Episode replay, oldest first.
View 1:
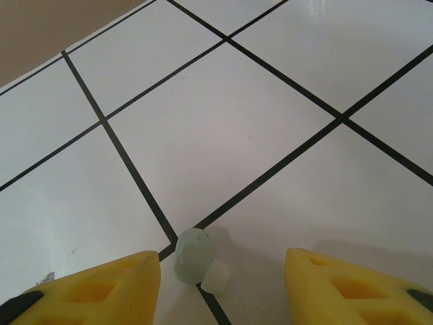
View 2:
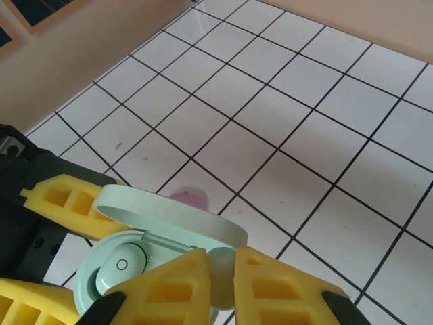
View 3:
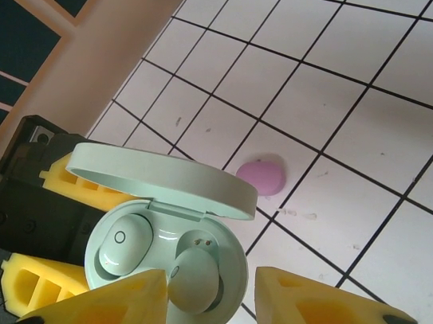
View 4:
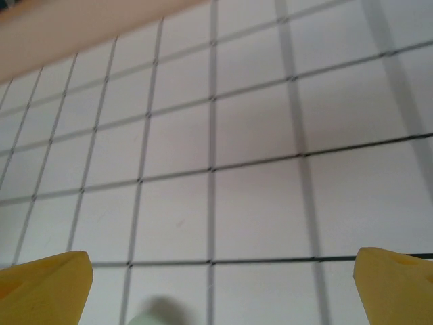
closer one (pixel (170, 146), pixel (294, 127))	pixel (294, 127)
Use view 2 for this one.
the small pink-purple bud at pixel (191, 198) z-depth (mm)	408
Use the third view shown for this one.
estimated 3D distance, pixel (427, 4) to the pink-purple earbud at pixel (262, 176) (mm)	288
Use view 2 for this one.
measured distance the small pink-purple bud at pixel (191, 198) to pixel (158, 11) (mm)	528
